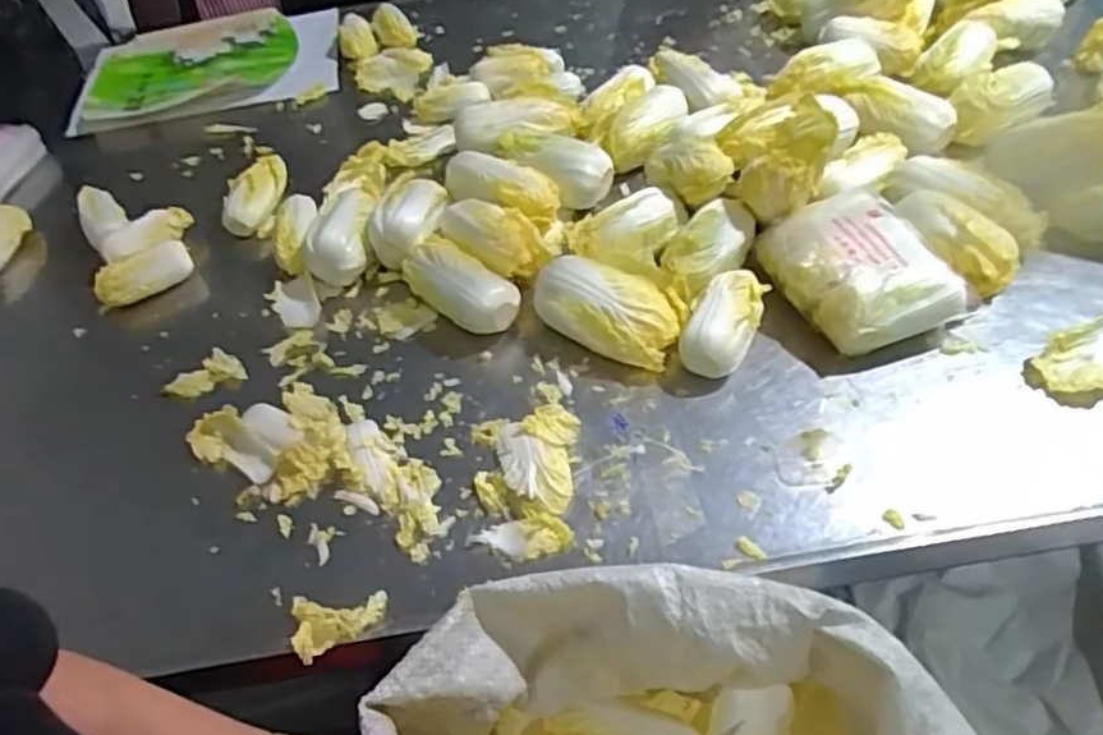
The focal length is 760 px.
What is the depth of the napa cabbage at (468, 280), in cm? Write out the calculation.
Endpoints: (409, 251), (515, 321)
Real size ≈ 14.0 cm
Size in the image = √((515 - 409)² + (321 - 251)²) = 127 px
Depth = focal length × real size / size in the image = 760 × 14.0 / 127 = 83.8 cm
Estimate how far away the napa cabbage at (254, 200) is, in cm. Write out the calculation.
Endpoints: (273, 152), (235, 236)
Real size ≈ 12.0 cm
Size in the image = √((273 - 235)² + (236 - 152)²) = 92 px
Depth = focal length × real size / size in the image = 760 × 12.0 / 92 = 99.1 cm
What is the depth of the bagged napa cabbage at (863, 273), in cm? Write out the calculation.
Endpoints: (797, 210), (919, 335)
Real size ≈ 18.4 cm
Size in the image = √((919 - 797)² + (335 - 210)²) = 175 px
Depth = focal length × real size / size in the image = 760 × 18.4 / 175 = 79.9 cm
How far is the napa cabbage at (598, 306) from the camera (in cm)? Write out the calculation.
Endpoints: (533, 284), (679, 335)
Real size ≈ 16.0 cm
Size in the image = √((679 - 533)² + (335 - 284)²) = 155 px
Depth = focal length × real size / size in the image = 760 × 16.0 / 155 = 78.5 cm
